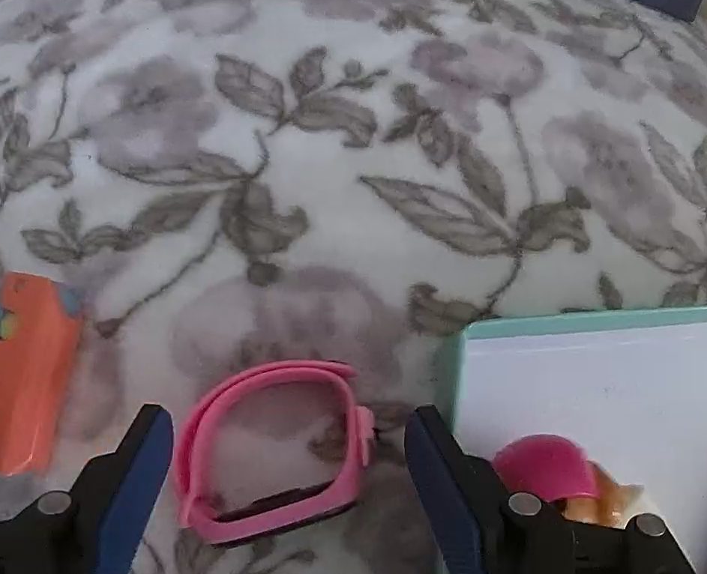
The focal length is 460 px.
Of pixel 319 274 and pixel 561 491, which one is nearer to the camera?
pixel 561 491

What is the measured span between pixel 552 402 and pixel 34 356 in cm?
17.2

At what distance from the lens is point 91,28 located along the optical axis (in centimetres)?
20.2

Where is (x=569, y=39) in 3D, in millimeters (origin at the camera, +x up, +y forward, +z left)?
(141, 219, -130)

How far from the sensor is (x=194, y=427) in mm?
128

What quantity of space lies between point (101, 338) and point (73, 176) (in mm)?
76

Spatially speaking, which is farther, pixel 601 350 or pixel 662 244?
pixel 662 244

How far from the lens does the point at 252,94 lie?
0.607ft

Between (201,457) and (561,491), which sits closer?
(561,491)

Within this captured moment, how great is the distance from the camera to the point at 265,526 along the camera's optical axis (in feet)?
0.375

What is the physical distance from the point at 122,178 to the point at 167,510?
0.129 meters

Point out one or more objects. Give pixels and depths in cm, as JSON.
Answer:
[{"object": "doll", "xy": [554, 476], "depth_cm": 9.9}, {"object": "pink watch", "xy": [277, 461], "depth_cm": 13.7}, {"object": "mint-rimmed tray", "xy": [651, 333], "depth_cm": 15.0}]

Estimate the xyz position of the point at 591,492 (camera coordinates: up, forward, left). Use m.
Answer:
(-0.050, 0.096, -0.061)

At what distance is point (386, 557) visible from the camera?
12.9 centimetres

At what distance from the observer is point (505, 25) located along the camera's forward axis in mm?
216

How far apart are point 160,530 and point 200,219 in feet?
0.366

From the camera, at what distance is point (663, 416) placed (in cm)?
14.7

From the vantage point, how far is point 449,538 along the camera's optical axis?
0.258ft
